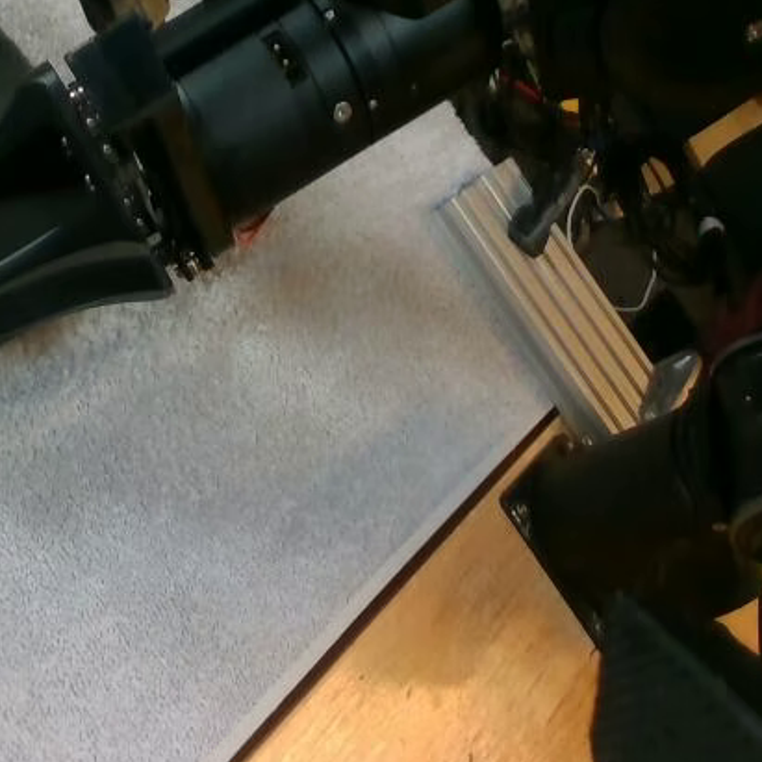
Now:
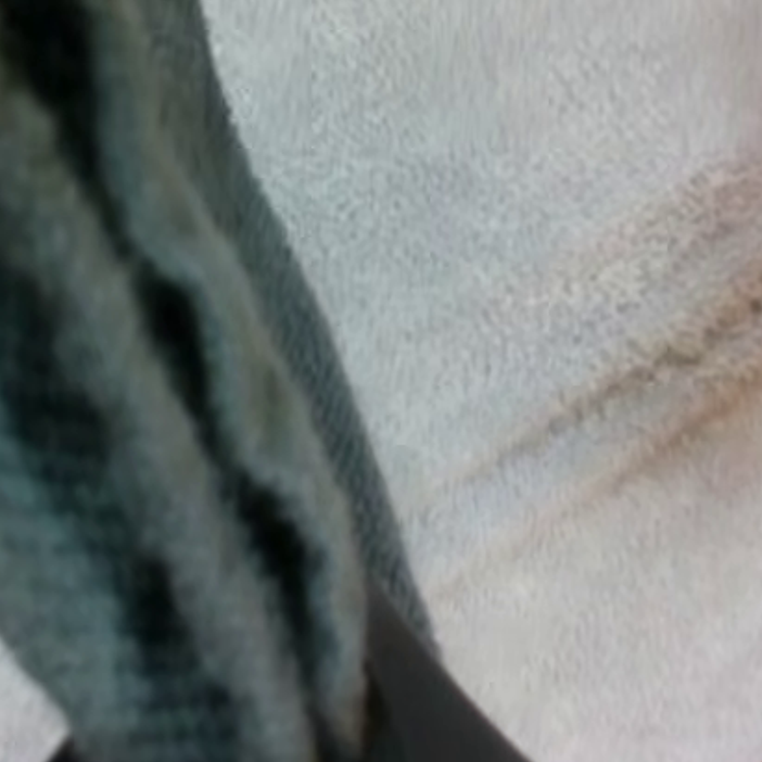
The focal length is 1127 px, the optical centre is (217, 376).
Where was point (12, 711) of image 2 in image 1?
out of view
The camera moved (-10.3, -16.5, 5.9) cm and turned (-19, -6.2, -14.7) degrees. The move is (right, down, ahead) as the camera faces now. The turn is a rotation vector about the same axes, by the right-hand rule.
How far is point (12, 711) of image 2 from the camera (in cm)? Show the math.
Same point in image 1: out of view, so can't triangulate
Depth ≈ 24.6 cm
